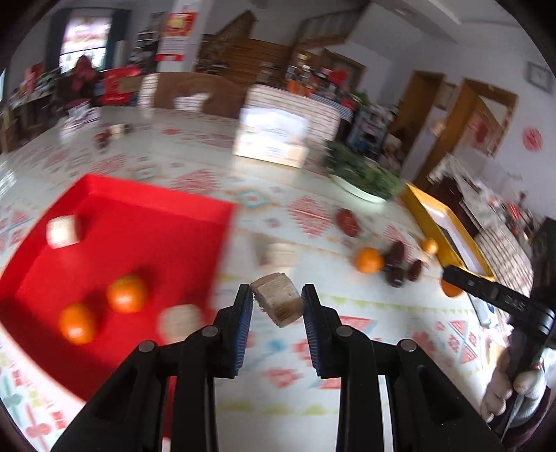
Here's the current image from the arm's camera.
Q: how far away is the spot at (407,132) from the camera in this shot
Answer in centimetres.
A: ~289.4 centimetres.
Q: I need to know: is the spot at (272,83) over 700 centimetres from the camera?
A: No.
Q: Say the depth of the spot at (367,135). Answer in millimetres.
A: ~3468 millimetres.
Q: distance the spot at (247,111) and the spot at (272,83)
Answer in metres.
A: ~3.221 metres.
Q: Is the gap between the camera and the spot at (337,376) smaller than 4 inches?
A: Yes.
